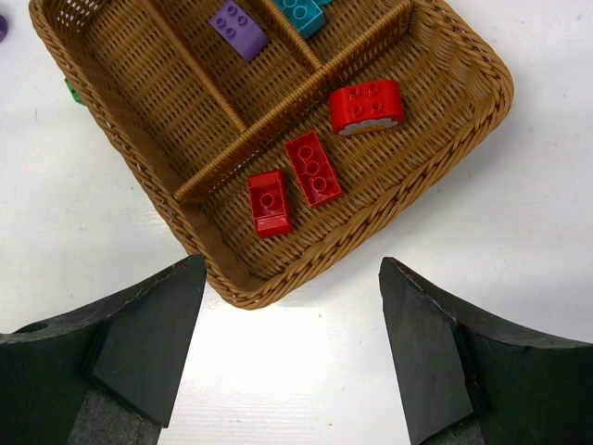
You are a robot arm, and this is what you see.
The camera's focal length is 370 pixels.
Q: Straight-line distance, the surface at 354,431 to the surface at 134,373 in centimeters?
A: around 31.3 cm
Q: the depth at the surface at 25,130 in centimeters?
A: around 43.2 cm
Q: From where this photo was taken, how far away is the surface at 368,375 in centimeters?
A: around 34.3 cm
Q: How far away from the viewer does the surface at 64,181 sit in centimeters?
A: around 41.7 cm
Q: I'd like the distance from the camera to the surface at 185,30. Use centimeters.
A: around 38.6 cm
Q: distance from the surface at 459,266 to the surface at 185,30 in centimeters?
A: around 36.7 cm
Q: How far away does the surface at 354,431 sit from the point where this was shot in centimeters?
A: around 34.3 cm
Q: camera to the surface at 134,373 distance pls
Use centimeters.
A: around 9.0 cm
